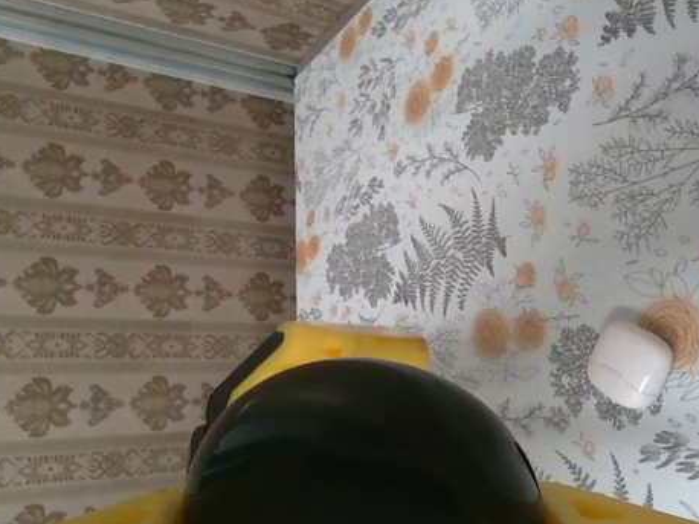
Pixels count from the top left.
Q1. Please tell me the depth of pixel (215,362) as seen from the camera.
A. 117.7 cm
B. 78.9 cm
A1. B.

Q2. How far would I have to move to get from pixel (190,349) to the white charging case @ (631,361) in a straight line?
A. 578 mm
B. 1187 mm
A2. A.

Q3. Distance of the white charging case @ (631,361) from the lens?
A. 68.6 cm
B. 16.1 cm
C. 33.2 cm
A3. C.

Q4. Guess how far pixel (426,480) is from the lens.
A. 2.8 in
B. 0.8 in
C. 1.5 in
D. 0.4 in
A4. A.

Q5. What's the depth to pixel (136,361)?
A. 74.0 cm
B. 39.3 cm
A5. A.

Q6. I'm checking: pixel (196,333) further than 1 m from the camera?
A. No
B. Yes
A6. A.

